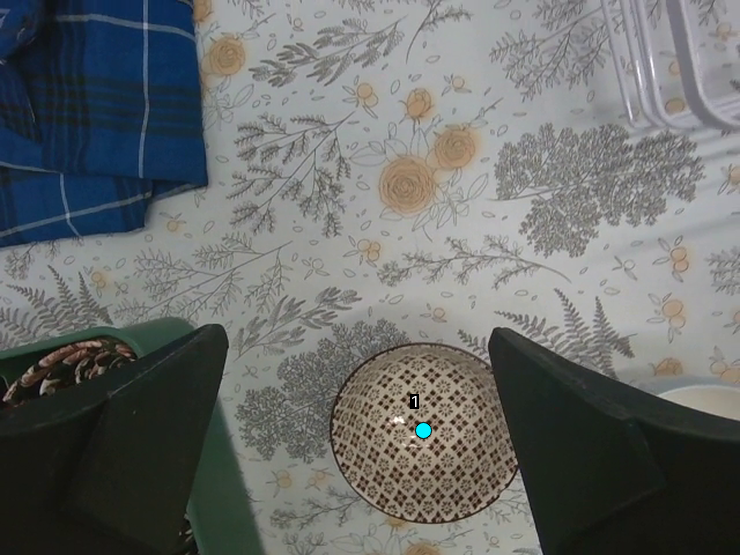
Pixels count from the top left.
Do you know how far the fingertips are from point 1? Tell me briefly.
Distance is 6.1 inches.
